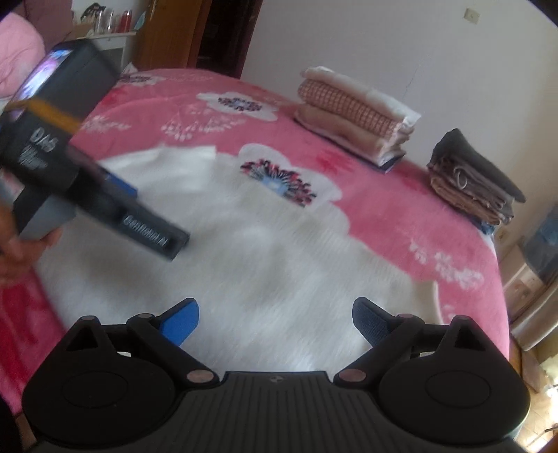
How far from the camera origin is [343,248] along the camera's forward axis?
281 mm

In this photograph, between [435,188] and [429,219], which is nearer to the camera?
[429,219]

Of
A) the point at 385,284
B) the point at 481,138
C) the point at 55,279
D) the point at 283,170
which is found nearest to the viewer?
the point at 55,279

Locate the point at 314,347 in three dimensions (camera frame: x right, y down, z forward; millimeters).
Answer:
(28, 82, 185)

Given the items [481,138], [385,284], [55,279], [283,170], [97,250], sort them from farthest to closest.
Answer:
[481,138] > [283,170] > [385,284] > [97,250] > [55,279]

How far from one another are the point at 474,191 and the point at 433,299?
0.436 metres

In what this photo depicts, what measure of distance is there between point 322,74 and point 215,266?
575mm

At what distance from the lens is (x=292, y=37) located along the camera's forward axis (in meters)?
1.400

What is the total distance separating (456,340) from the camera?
6.5 cm

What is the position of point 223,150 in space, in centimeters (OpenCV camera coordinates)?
(-8.9, -15.1, 41.7)

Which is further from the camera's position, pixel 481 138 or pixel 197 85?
pixel 481 138

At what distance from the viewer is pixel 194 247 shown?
223 mm

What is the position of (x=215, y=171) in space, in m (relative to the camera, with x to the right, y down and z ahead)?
(-0.082, -0.093, 0.338)

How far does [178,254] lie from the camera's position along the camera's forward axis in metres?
0.214

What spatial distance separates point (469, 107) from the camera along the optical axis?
1007mm

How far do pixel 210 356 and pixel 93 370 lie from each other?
0.399 feet

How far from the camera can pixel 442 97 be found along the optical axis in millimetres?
1079

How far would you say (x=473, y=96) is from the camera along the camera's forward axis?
3.155ft

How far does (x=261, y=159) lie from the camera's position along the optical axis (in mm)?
432

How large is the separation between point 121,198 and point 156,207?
0.124 meters

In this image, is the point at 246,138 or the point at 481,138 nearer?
the point at 246,138

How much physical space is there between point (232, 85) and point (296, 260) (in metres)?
0.870

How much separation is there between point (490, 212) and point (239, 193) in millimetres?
602
